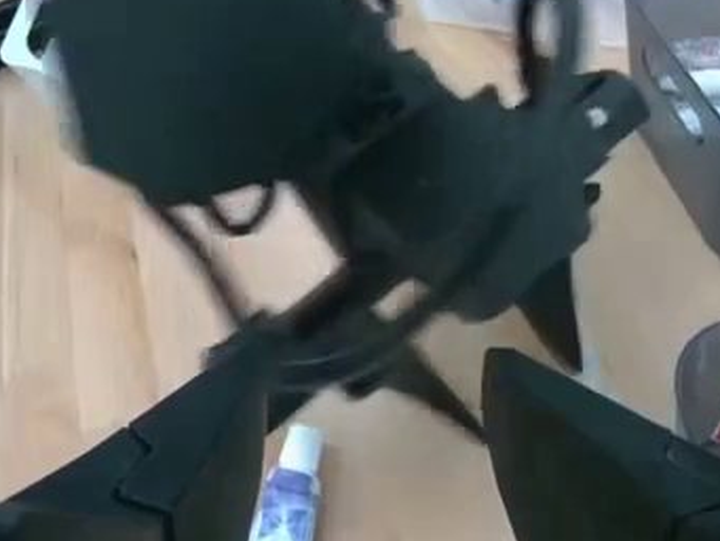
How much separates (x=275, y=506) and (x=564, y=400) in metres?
0.223

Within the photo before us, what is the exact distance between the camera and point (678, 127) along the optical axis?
0.306 m

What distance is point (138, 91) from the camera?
0.136 meters

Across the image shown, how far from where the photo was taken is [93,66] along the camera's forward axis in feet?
0.435

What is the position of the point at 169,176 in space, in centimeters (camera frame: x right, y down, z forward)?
(-4.1, -2.0, 14.4)

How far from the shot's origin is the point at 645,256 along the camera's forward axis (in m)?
0.324

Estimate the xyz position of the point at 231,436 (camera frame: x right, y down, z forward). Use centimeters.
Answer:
(-1.5, 1.9, 8.0)

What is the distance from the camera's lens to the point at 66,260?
420 mm

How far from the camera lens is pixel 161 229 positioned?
0.415m

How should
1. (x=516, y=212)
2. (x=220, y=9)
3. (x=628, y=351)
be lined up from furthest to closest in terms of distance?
(x=628, y=351) > (x=516, y=212) > (x=220, y=9)

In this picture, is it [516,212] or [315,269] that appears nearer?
[516,212]

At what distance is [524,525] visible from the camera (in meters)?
0.091

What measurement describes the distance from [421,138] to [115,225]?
29.3 cm

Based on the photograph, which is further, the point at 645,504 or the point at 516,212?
the point at 516,212

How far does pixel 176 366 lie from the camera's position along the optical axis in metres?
0.356

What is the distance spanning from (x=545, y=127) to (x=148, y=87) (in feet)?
0.332

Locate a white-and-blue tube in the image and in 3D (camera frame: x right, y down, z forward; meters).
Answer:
(283, 525), at (-0.031, 0.104, 0.280)
